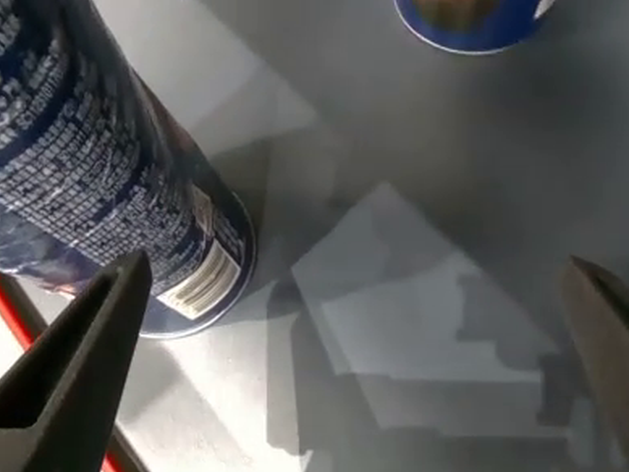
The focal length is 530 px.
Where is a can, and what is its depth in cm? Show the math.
Position in the image: (471, 25)
Opposite edges: (406, 25), (539, 25)
Size in pixels = 539 - 406 = 133 px
Actual size ~ 5.6 cm
Distance = focal length * actual size / size in pixels = 530 * 5.6 / 133 = 22.3 cm
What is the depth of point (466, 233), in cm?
21.6
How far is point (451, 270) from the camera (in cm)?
21.2
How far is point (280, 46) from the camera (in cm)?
25.2
